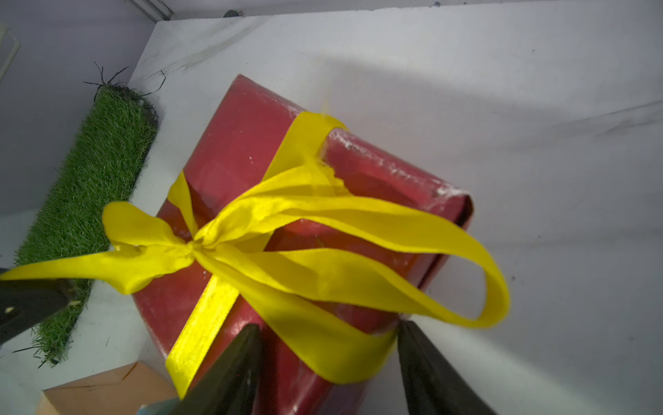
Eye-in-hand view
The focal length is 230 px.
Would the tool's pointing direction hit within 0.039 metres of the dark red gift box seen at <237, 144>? No
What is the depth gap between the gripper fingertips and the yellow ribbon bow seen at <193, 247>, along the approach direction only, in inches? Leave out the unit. 0.7
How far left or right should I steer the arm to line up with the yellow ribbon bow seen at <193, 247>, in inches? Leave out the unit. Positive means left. +2.3
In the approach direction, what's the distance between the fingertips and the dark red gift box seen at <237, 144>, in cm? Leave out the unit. 5.6
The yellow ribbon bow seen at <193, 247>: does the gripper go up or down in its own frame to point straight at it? up
